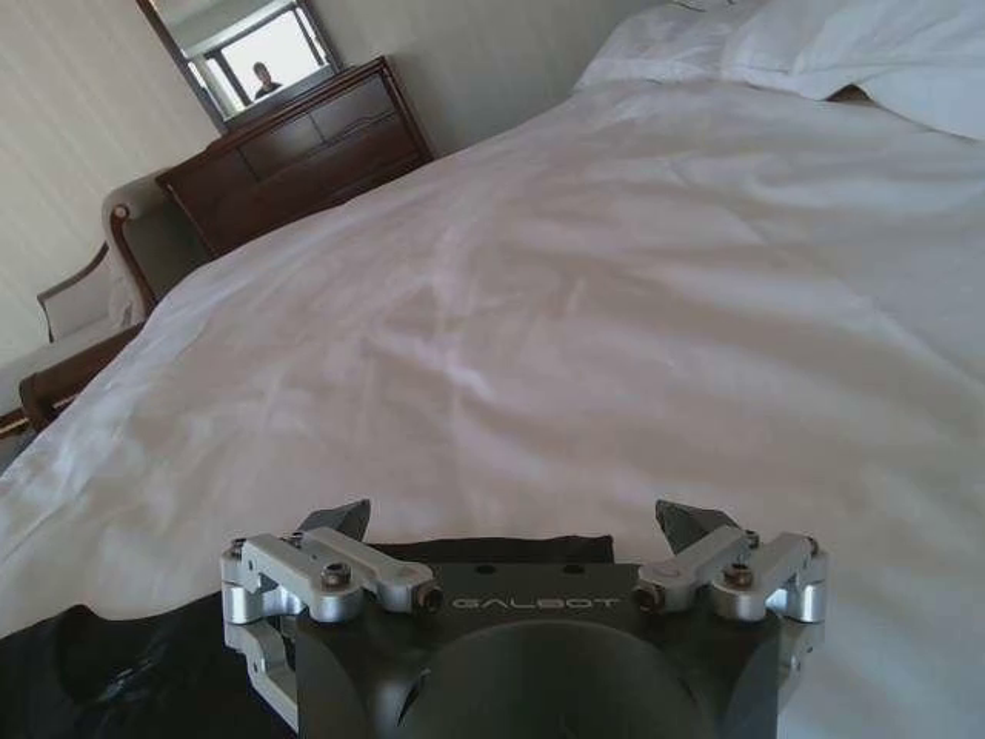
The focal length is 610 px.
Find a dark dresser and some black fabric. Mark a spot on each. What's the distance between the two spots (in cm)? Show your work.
Dark dresser: pixel (343, 139), depth ≈ 267.9 cm
Black fabric: pixel (80, 673), depth ≈ 34.3 cm
Offset across the image ≈ 128.7 cm
Depth offset = 267.9 - 34.3 = 233.6 cm
Total distance = sqrt(offset across the image^2 + depth offset^2) = sqrt(128.7^2 + 233.6^2) = 266.7 cm
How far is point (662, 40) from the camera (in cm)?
102.4
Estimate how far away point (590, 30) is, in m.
2.96
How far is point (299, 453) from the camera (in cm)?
45.2
